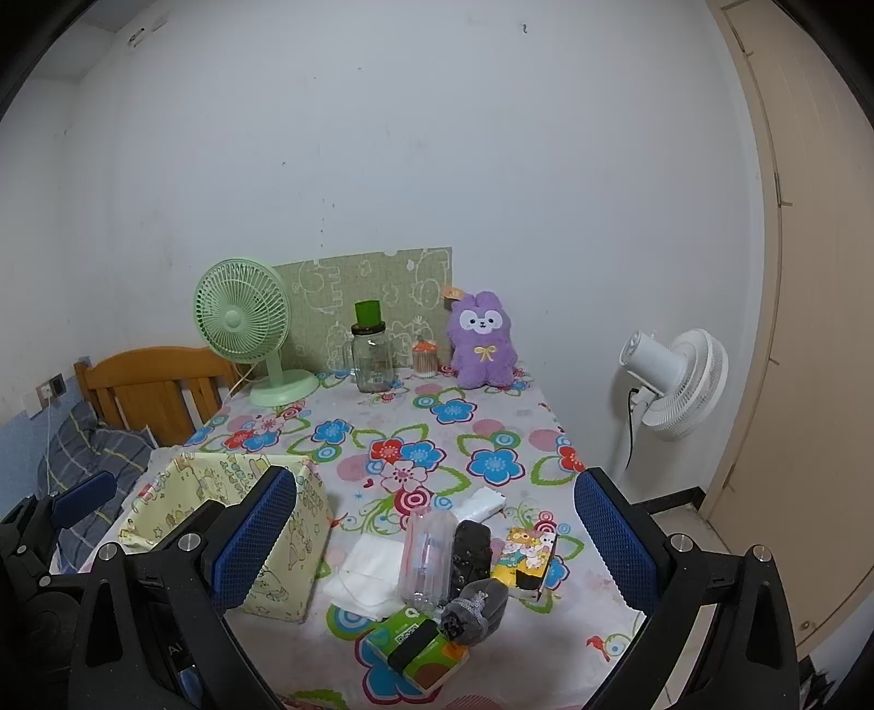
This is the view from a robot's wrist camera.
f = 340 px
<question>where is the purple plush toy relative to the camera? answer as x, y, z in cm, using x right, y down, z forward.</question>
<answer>(9.2, -9.5, 69.7)</answer>
